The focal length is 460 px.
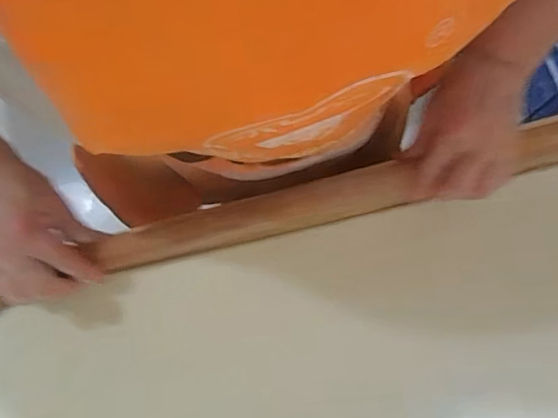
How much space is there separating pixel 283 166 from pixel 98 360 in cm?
27.0

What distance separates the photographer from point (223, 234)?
42.5 cm

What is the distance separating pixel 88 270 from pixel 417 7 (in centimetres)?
35.8

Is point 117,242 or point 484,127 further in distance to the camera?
point 117,242

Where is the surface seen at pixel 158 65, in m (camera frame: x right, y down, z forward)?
(-0.054, -0.064, 0.202)

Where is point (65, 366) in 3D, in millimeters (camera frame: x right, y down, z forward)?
(-214, 158, 453)

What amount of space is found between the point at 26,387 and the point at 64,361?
0.041 meters

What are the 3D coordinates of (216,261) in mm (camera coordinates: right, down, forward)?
(-69, 58, 506)

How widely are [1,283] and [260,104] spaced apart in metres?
0.310

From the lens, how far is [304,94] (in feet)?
0.773

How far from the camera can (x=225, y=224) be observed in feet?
1.384

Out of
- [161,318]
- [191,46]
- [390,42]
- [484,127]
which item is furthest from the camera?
[161,318]

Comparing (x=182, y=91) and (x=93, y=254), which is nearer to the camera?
(x=182, y=91)

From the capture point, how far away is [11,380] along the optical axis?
17.52 inches

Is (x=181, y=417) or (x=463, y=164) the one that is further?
(x=181, y=417)

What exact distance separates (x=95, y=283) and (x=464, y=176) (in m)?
0.348

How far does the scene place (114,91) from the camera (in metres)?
0.207

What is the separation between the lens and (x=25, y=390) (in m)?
0.444

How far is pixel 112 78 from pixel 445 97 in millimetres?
298

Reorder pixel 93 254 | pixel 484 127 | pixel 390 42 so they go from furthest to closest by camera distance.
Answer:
pixel 93 254 → pixel 484 127 → pixel 390 42

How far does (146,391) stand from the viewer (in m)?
0.460

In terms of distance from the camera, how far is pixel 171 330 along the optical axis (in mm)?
482

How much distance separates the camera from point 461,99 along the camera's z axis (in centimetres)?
39.0
